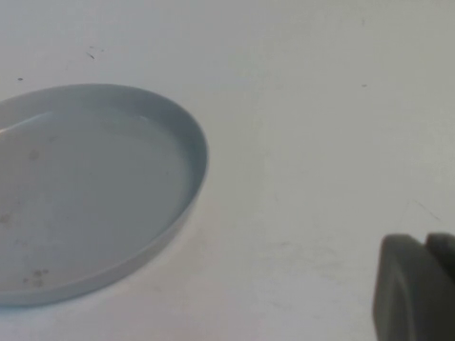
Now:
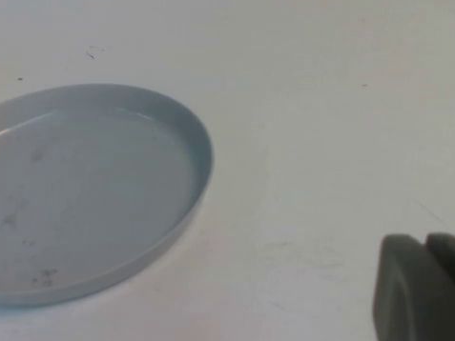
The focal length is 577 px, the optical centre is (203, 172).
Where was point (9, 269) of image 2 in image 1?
[2, 269]
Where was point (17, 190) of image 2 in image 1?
[12, 189]
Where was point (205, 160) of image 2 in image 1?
[200, 160]
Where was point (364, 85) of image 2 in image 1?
[360, 85]
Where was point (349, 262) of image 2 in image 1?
[344, 262]
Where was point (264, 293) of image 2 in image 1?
[258, 294]
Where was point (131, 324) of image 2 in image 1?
[124, 324]
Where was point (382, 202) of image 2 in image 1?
[377, 202]
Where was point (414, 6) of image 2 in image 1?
[411, 7]
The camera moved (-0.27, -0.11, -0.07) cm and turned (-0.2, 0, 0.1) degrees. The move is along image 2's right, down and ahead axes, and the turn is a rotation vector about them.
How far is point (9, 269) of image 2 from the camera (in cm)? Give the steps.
Same point in image 1: (2, 269)
Lens distortion: small
Without the rotation = (2, 269) rotated by (0.2, 0, -0.1) degrees = (2, 267)
Disparity in x = 2 − 9 = -7 px, too small to triangulate
Estimated depth ≈ 31.5 cm
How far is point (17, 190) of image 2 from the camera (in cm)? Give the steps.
Same point in image 1: (12, 189)
Lens distortion: small
Without the rotation = (12, 189) rotated by (0.2, 0, -0.1) degrees = (12, 187)
Disparity in x = 12 − 17 = -5 px, too small to triangulate
Estimated depth ≈ 36.3 cm
